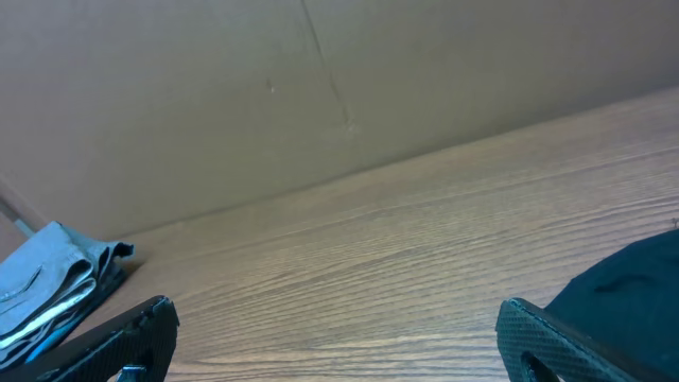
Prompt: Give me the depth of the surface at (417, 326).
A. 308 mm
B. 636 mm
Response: A

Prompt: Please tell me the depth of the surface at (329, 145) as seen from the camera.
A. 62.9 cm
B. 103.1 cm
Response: A

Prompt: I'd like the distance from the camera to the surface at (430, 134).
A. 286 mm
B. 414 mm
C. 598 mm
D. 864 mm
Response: C

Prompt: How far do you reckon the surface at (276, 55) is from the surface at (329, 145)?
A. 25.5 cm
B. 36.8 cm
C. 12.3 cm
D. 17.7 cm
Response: D

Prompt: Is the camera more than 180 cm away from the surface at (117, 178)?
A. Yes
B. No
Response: B

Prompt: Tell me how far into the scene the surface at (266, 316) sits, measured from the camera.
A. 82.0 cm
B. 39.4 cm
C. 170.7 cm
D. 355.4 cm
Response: B

